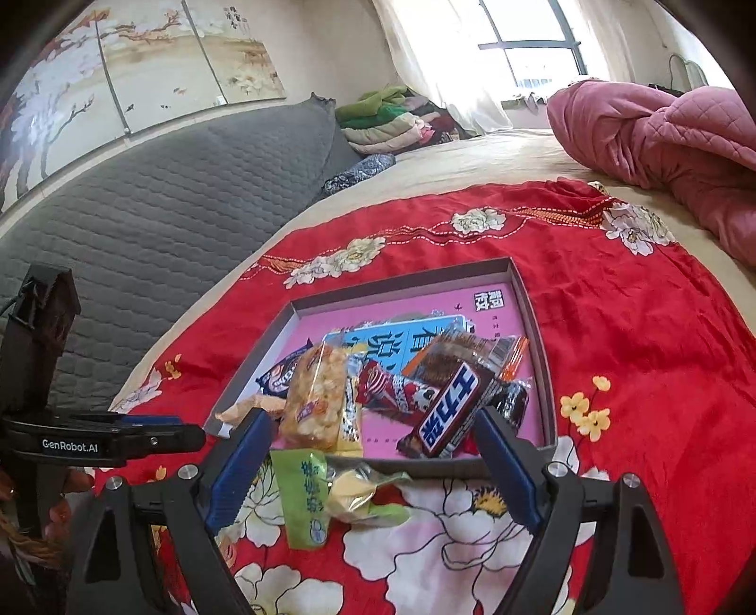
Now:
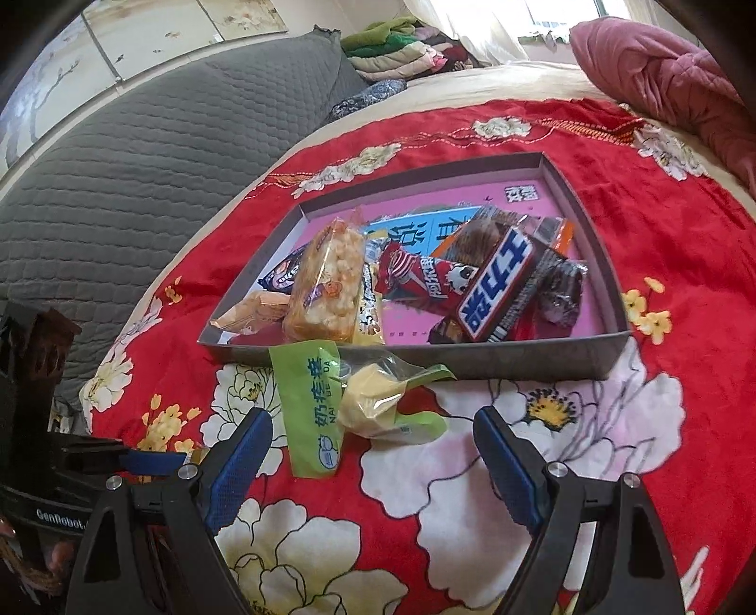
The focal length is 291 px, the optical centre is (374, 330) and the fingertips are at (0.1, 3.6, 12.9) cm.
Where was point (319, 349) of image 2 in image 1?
[310, 456]
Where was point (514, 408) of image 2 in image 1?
[462, 502]
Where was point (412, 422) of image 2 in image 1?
[382, 512]
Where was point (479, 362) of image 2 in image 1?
[435, 468]
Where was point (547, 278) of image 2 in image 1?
[492, 402]
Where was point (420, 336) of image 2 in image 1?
[391, 443]
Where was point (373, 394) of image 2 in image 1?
[351, 494]
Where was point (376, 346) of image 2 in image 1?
[354, 456]
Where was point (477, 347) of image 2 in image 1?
[430, 462]
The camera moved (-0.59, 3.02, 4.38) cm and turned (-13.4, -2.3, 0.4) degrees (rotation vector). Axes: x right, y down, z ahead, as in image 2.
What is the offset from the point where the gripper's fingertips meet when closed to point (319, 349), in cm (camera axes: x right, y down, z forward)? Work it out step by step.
In image 1: (310, 456)
Lens distortion: too large to triangulate
Estimated depth ≈ 15.1 cm
Right of the camera = (x - centre x) · depth / focal length = (319 - 374) · 15.1 / 291 = -2.9 cm
Down from the camera = (y - centre y) · depth / focal length = (349 - 330) · 15.1 / 291 = 1.0 cm
Offset = (right, down, depth) - fingertips = (-2.9, 1.0, 15.1) - (0.1, 3.6, 12.9) = (-3.0, -2.6, 2.2) cm
Is that point where the fingertips would close? no
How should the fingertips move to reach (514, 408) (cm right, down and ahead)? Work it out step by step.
In image 1: (462, 502)
Lens distortion: large, but it has little effect on this depth
Without the rotation = (462, 502) rotated by (13.4, 2.3, -0.4) degrees = (466, 421)
Shift in x = 466 - 514 = -48 px
Pixels from centre = 466 - 374 = 92 px
Depth = (focal length · move right - pixels from centre · move ahead) / shift = (291 · (-0.59) - 92 · 4.38) / (-48) = (-171.69 - 402.96) / (-48) = -574.65 / (-48) = 12.0 cm
Right of the camera ≈ 6.5 cm
Down from the camera ≈ 3.6 cm
Offset = (right, down, depth) - fingertips = (6.5, 3.6, 12.0) - (0.1, 3.6, 12.9) = (6.4, 0.0, -0.9) cm
Is that point where the fingertips would close? no
